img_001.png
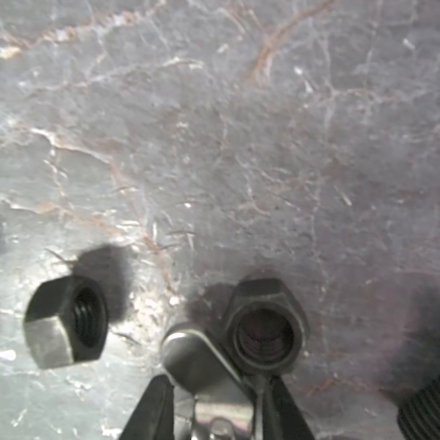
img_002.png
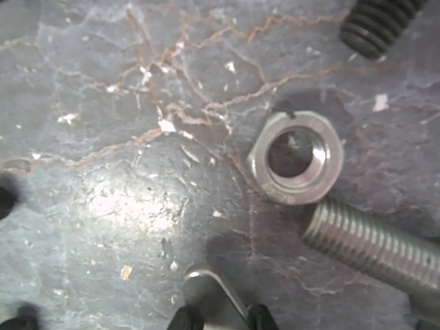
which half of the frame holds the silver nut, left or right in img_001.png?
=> left
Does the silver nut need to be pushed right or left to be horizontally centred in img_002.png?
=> left
